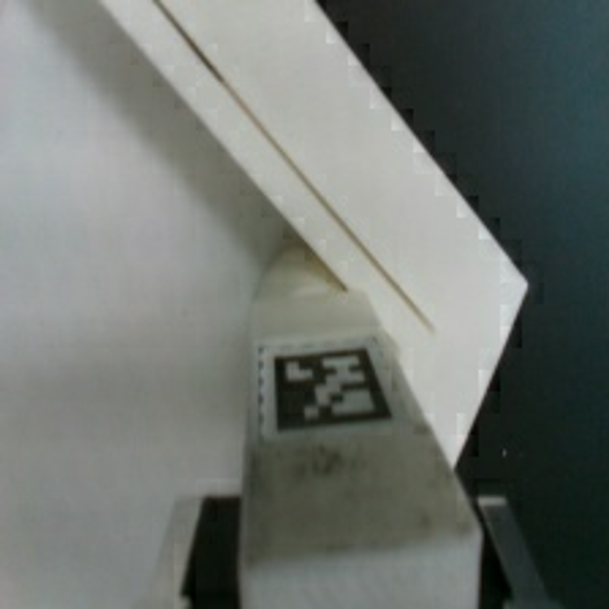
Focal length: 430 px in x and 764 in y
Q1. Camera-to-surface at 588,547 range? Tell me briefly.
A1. I'd estimate 18.2cm.

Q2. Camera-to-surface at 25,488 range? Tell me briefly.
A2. I'd estimate 14.1cm.

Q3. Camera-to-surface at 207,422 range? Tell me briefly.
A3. I'd estimate 14.6cm.

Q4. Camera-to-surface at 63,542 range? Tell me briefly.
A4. I'd estimate 14.6cm.

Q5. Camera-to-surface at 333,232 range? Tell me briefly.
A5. I'd estimate 11.3cm.

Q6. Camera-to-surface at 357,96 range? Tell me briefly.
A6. I'd estimate 10.8cm.

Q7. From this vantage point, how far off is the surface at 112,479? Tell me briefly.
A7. About 14.5cm from the camera.

